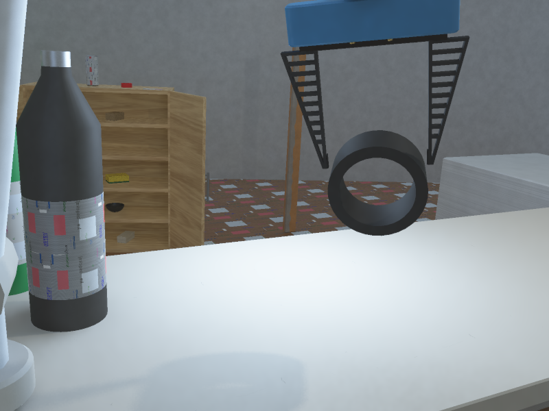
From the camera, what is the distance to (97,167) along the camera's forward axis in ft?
2.019

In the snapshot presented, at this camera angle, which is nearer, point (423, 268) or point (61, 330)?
point (61, 330)

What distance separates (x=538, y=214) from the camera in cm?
123.1

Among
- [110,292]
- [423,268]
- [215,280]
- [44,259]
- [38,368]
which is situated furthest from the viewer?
[423,268]

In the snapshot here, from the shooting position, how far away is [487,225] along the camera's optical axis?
1.133m

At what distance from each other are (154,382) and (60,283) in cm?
16.5

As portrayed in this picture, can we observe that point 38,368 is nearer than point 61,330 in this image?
Yes

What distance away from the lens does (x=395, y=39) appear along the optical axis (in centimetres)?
49.9

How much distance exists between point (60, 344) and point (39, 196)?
0.538ft

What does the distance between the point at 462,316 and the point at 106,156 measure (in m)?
2.062

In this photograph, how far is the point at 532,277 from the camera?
863 millimetres

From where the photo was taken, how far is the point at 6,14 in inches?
16.34

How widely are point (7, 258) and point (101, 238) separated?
6.18 inches

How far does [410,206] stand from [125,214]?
7.408 feet

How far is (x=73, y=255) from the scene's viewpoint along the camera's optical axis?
0.613 meters

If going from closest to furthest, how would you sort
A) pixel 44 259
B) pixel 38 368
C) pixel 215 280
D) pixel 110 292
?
pixel 38 368 → pixel 44 259 → pixel 110 292 → pixel 215 280

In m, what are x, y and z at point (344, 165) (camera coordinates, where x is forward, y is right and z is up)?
(0.546, 0.069, 0.040)

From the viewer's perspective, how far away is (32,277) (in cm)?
62.3

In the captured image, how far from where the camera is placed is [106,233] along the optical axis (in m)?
2.807

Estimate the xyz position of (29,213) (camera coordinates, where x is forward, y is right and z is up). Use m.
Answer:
(0.601, -0.267, -0.009)

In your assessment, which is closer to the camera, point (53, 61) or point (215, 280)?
point (53, 61)

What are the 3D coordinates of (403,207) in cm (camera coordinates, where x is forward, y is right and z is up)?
(57.8, 13.6, -0.2)

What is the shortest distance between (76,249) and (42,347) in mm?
111
